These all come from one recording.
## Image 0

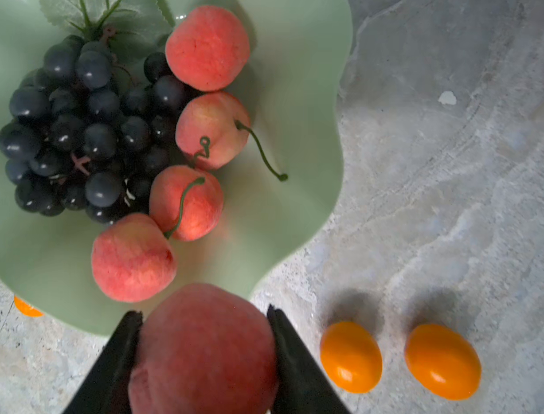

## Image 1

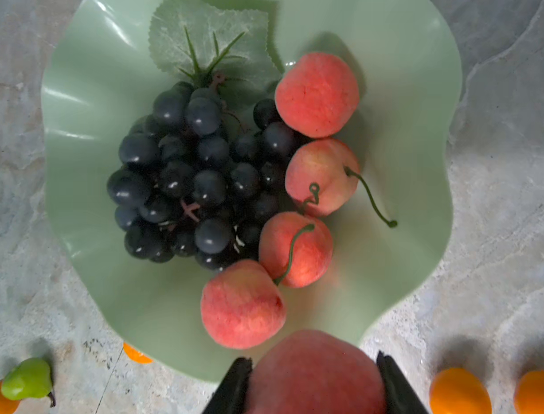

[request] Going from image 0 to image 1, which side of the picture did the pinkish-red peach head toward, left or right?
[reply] Right.
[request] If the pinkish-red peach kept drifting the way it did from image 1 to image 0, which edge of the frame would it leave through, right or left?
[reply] Left.
